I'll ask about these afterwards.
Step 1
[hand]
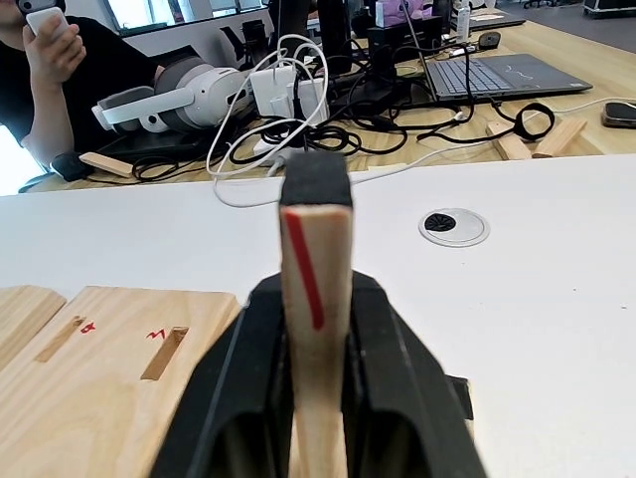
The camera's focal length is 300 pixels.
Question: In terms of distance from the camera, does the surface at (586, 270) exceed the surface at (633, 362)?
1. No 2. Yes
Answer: 2

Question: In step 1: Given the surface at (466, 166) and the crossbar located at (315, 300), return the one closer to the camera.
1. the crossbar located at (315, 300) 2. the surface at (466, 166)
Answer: 1

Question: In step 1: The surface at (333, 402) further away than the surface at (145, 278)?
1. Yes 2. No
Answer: 2

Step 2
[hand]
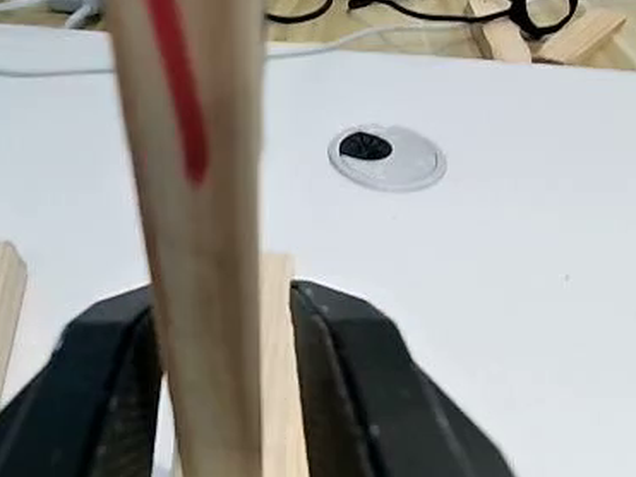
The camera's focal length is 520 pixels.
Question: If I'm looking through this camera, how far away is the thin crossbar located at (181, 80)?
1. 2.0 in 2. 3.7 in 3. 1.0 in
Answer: 1

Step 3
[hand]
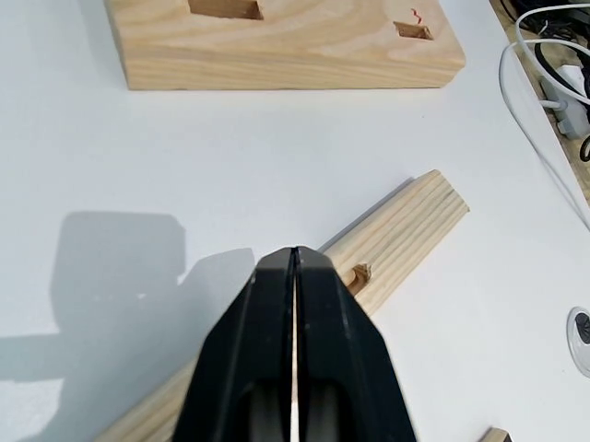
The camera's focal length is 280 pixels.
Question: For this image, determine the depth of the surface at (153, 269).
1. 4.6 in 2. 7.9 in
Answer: 1

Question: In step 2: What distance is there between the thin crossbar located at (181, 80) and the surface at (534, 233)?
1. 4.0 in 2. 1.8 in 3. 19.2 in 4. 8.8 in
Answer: 4

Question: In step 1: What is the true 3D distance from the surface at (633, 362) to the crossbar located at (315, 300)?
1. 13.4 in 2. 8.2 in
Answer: 2

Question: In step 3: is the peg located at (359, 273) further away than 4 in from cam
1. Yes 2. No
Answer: 1

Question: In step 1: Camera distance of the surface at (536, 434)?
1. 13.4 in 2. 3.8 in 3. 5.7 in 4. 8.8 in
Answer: 3

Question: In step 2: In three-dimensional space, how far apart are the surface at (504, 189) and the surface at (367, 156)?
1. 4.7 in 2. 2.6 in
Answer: 2

